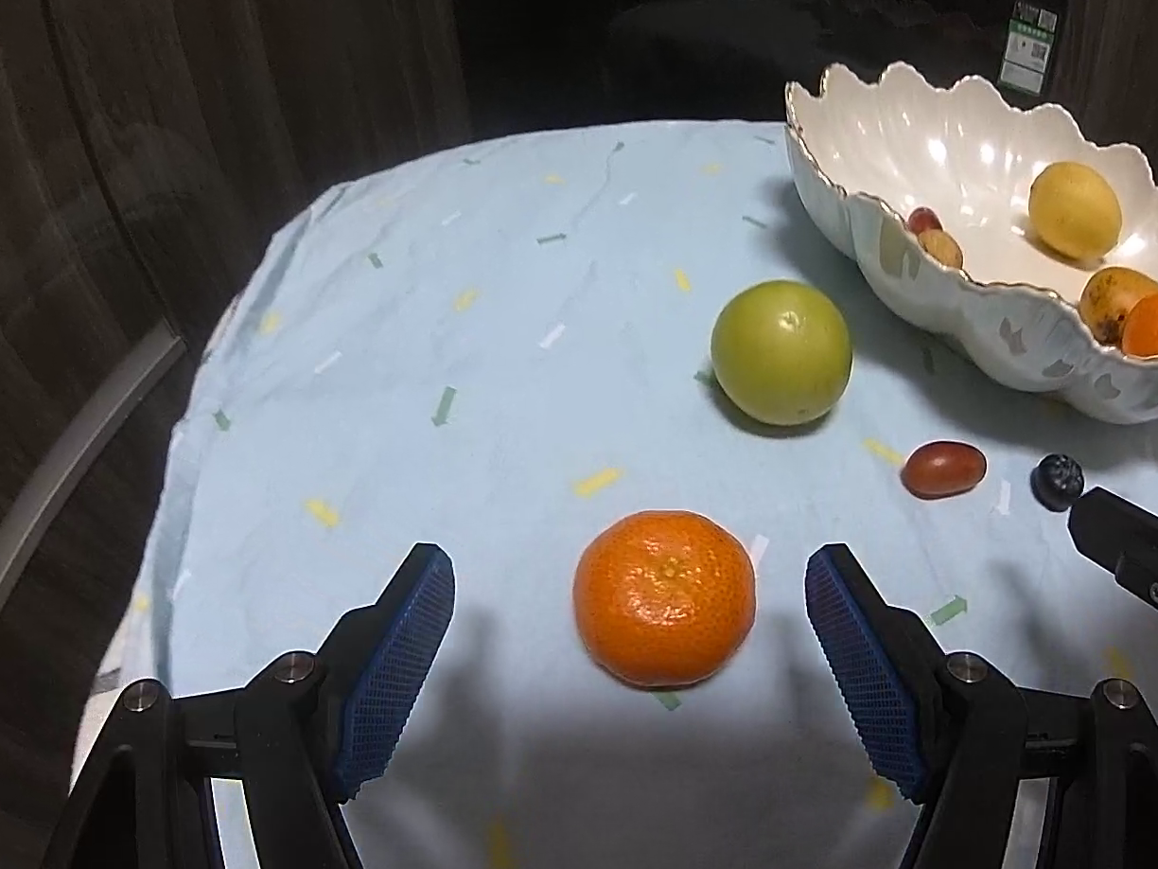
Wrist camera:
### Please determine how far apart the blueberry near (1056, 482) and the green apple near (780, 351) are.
11.5 centimetres

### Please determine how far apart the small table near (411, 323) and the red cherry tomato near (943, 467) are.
21.6 centimetres

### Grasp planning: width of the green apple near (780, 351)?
4.7 centimetres

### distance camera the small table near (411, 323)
23.7 centimetres

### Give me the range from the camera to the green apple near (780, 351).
17.4 centimetres

